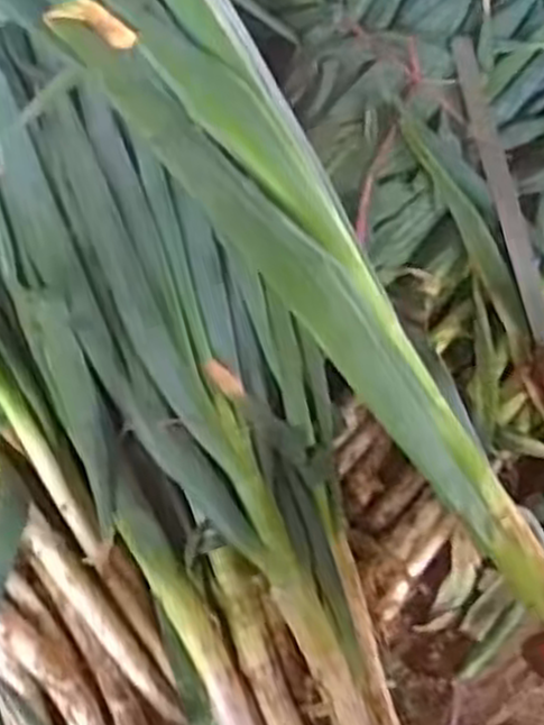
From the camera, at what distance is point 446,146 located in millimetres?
881

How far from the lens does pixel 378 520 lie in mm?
796

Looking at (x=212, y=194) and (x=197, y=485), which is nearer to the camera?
(x=212, y=194)

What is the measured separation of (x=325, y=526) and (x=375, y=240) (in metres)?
0.305

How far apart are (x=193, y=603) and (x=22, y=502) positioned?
165 millimetres

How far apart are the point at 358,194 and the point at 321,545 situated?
34.9 cm

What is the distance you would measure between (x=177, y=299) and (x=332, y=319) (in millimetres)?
327

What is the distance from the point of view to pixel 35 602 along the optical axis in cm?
74.2

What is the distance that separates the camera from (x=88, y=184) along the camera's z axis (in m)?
0.764

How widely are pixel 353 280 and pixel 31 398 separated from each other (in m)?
0.409

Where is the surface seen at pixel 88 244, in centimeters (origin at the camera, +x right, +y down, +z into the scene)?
(-15.3, -10.0, 75.6)

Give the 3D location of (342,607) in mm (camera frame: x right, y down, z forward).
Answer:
(60, 203, 730)

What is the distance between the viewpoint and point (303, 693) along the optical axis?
731 millimetres

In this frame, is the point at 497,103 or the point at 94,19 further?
the point at 497,103

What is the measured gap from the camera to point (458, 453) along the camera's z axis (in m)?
0.468

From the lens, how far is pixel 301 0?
0.970 metres

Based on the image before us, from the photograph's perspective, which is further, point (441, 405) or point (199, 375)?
point (199, 375)

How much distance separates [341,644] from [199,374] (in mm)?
251

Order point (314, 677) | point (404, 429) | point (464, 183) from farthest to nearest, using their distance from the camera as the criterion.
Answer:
1. point (464, 183)
2. point (314, 677)
3. point (404, 429)

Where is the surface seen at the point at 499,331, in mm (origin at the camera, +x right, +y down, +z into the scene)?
(226, -31, 858)

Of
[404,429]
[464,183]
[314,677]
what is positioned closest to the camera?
[404,429]

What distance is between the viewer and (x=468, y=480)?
18.35 inches

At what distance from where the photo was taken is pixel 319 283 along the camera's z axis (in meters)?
0.441
